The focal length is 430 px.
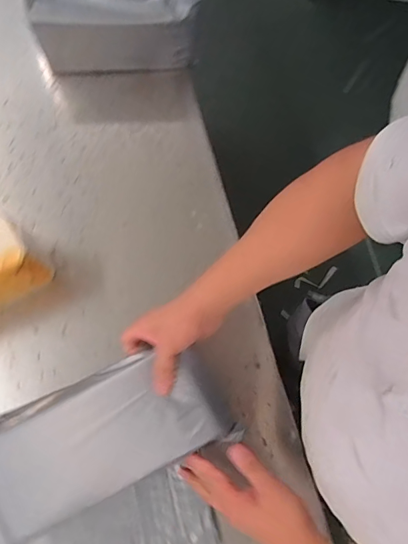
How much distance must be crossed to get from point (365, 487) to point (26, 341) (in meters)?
0.548

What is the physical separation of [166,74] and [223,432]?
2.138 feet

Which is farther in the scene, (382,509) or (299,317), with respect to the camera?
(299,317)

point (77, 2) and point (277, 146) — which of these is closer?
point (77, 2)

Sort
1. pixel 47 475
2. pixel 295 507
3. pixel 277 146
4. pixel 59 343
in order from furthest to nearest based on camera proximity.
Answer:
1. pixel 277 146
2. pixel 59 343
3. pixel 47 475
4. pixel 295 507

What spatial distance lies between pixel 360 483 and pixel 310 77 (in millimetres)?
1935

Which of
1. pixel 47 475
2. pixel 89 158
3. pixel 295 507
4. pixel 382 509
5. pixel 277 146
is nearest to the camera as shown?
pixel 382 509

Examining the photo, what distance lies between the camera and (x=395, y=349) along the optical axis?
1.009 feet

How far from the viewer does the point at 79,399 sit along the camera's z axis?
0.548m

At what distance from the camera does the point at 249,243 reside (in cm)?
50.8

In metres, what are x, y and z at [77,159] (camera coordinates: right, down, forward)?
(-0.238, -0.213, 0.792)

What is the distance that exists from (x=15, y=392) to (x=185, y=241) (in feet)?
1.177

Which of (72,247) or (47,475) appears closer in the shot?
(47,475)

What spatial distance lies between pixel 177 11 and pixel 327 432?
2.281 feet

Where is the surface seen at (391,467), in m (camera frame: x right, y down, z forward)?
(0.135, 0.139, 0.316)

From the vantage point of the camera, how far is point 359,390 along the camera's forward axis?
13.87 inches

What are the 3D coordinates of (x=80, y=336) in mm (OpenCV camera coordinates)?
(-201, 102, 710)

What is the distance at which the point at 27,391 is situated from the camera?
682 mm

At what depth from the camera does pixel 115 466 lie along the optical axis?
0.550 meters

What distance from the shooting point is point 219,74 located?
160.4 centimetres

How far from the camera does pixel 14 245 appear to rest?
2.015 feet

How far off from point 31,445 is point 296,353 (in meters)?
0.392

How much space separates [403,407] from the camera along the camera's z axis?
29.8 cm
